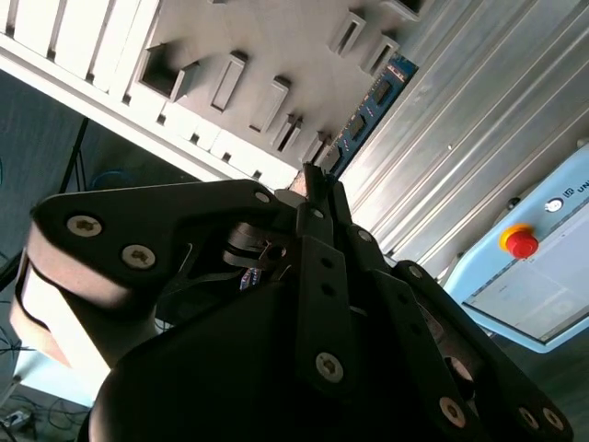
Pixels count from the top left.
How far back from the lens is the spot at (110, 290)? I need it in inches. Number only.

2.7

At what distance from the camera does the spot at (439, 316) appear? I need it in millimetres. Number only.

110

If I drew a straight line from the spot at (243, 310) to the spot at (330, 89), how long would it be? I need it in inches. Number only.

12.7

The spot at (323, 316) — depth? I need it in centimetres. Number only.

7.9

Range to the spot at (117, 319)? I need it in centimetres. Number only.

7.3

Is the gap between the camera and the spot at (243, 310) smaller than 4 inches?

Yes.

